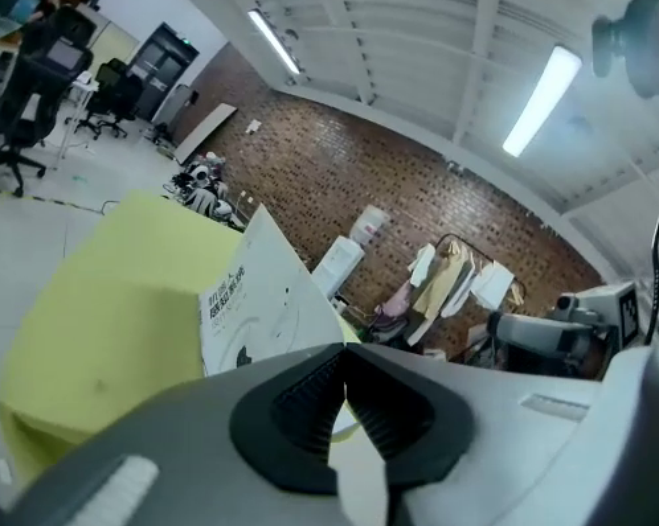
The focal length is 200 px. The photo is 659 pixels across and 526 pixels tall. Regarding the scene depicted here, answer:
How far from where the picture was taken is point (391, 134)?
239.1 cm

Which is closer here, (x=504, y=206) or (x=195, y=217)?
(x=195, y=217)

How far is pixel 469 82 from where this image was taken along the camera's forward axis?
116.5 cm

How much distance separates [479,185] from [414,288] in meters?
1.559

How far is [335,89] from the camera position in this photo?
109.20 inches

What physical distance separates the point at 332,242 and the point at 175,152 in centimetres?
453.9

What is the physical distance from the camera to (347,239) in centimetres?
222.9

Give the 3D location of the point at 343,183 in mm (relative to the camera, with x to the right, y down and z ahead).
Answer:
(187, -1098, 2604)

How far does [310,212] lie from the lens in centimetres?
275.2

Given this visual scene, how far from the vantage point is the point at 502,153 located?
182.8 cm

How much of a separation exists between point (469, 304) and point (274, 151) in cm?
367.2

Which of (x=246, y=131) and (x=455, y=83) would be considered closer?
(x=455, y=83)

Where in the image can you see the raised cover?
(256, 304)

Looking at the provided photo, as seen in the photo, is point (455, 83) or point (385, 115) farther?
point (385, 115)

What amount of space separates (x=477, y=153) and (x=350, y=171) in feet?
5.625

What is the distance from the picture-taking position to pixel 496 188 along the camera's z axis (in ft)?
6.168

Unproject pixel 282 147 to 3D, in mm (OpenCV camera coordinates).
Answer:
(-810, -1948, 3031)

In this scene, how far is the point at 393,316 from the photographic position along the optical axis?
186.2 centimetres
